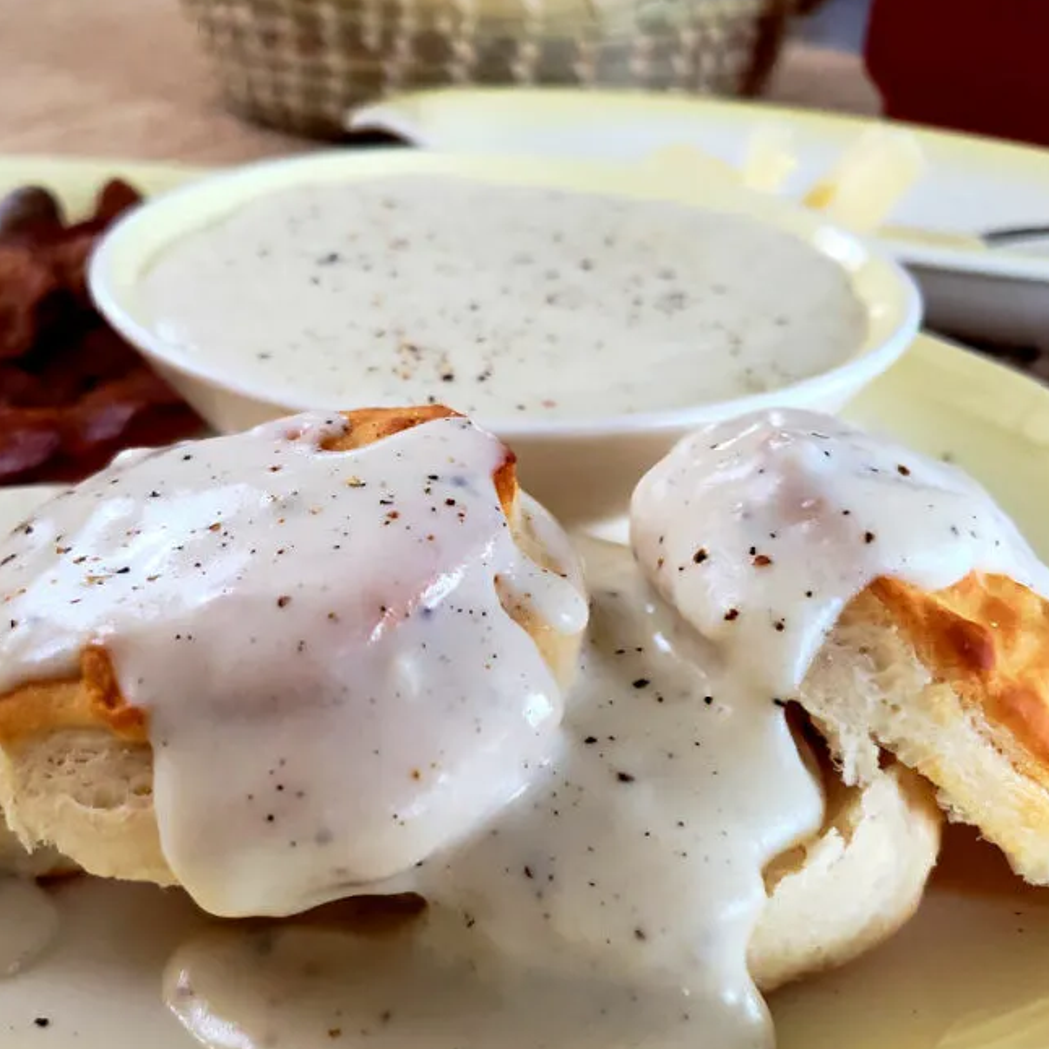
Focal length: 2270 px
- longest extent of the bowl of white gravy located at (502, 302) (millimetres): 121
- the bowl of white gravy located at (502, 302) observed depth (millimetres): 333
